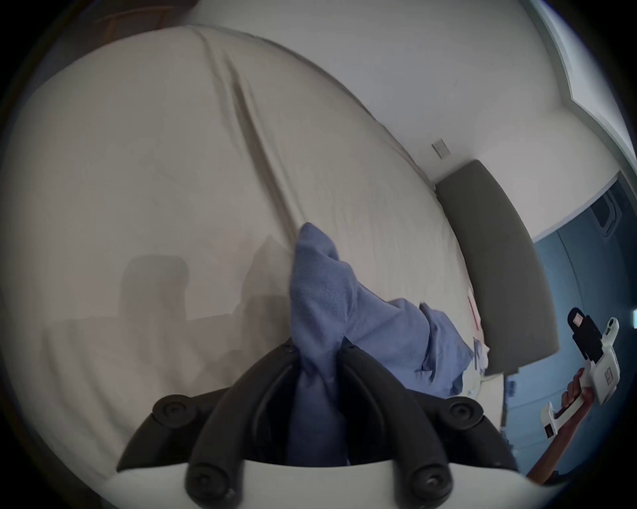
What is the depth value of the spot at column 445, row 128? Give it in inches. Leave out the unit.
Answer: 37.9
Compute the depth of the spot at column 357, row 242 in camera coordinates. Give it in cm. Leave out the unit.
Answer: 24.3
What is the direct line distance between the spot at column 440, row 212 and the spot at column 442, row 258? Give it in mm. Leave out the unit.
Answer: 618
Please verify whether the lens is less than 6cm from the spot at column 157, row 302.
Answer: No.
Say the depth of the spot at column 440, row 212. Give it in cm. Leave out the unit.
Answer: 99.1
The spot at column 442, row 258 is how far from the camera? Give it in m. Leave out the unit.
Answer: 0.549
